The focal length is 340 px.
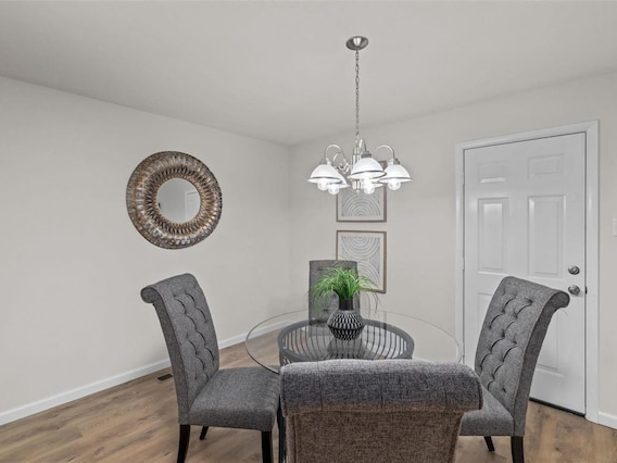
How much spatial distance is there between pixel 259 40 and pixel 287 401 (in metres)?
1.80

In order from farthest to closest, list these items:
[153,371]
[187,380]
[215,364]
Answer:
[153,371], [215,364], [187,380]

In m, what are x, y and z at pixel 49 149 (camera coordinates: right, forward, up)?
(-1.91, 2.55, 0.60)

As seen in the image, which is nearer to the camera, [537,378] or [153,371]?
[537,378]

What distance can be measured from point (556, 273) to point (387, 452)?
2.21 m

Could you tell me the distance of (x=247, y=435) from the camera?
2195 millimetres

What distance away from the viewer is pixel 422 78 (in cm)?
232

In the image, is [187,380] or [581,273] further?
[581,273]

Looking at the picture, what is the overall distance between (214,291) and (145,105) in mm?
1899

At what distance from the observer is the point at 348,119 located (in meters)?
3.24

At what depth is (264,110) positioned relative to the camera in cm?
302

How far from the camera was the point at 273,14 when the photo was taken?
5.34ft

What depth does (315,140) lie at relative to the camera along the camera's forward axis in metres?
4.07

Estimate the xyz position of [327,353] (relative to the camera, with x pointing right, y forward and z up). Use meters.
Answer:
(0.10, 1.70, -0.61)

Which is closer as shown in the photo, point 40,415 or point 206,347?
point 206,347

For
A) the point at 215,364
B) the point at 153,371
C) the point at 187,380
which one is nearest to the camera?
the point at 187,380

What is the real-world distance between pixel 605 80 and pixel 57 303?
13.8 ft

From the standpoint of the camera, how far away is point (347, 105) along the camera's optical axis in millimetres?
2877

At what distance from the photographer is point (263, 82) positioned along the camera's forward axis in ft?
7.91

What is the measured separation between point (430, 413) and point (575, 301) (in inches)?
84.0

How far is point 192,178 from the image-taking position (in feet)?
11.1

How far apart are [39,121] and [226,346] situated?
2.62m

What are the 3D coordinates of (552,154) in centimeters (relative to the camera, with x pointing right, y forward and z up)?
(178, 243, 56)
